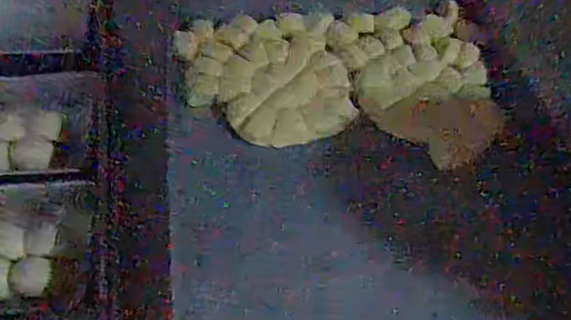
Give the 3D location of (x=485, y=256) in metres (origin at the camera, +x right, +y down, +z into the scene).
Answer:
(0.189, 0.091, 0.556)

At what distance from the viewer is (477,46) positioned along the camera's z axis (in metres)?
0.716

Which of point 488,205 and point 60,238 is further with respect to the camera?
point 488,205

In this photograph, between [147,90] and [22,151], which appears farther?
[147,90]

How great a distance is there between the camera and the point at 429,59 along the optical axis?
2.328 feet

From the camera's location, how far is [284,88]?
687 millimetres

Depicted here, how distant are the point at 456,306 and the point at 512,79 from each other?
0.283 m

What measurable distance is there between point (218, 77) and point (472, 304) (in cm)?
37.0

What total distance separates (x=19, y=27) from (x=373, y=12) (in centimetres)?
41.9

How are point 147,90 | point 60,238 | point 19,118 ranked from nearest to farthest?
point 60,238, point 19,118, point 147,90

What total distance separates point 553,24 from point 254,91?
361mm

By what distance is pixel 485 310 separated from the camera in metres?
0.530

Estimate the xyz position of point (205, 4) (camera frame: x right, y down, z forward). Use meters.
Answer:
(-0.100, -0.195, 0.741)

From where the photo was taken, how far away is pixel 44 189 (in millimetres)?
536

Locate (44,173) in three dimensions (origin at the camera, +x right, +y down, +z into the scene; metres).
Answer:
(-0.223, 0.012, 0.546)

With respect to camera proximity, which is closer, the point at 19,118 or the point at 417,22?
the point at 19,118

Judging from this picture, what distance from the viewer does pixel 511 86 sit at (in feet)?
2.191

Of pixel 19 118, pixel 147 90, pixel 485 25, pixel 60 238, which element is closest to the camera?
pixel 60 238

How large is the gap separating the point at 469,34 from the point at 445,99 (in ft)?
0.348

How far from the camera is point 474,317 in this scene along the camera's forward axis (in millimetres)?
530

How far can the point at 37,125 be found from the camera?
578mm

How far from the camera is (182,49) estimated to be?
2.303 feet

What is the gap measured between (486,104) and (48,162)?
1.528ft
